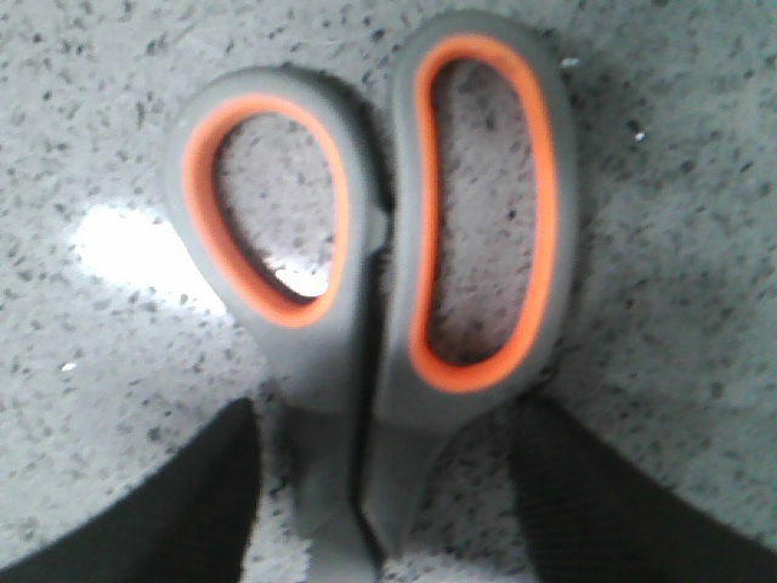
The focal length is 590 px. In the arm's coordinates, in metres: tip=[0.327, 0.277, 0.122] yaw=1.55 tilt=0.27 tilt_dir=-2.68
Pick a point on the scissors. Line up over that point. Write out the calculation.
Scissors: at (370, 422)
Where the gripper would land: (398, 434)
Gap right in the picture: about -0.005 m
Gap up in the picture: about 0.002 m
Picture right, in the arm's axes = (cos(yaw), sin(yaw)) = (cos(1.55), sin(1.55)) = (0.021, 1.000)
Picture up, in the arm's axes = (-sin(yaw), cos(yaw)) = (-1.000, 0.021)
Move = gap right * picture right + gap up * picture up = -0.005 * (0.021, 1.000) + 0.002 * (-1.000, 0.021) = (-0.002, -0.005) m
Target = tip + move = (0.327, 0.277) + (-0.002, -0.005) = (0.325, 0.272) m
Length of the move = sqrt((-0.002)^2 + (-0.005)^2) = 0.005 m
Already lined up (within 0.02 m)? 0.005 < 0.02, so yes
